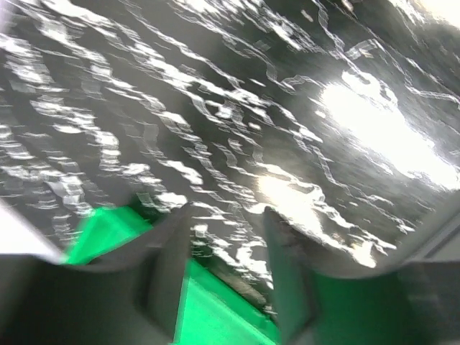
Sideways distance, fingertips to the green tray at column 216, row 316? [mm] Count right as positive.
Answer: -22
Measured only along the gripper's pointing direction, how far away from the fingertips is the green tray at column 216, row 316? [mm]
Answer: 40
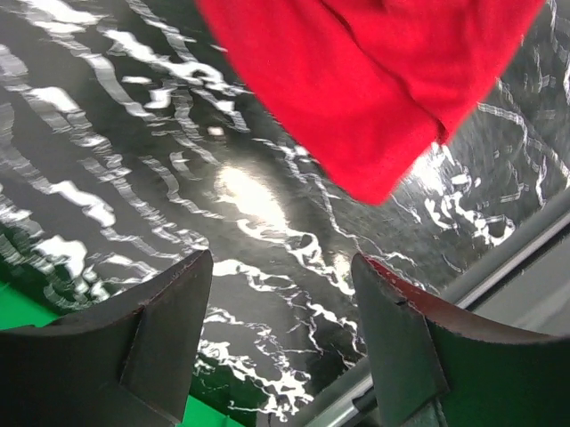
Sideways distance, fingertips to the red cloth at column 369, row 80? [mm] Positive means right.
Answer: +64
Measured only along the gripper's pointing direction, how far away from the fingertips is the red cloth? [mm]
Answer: 171
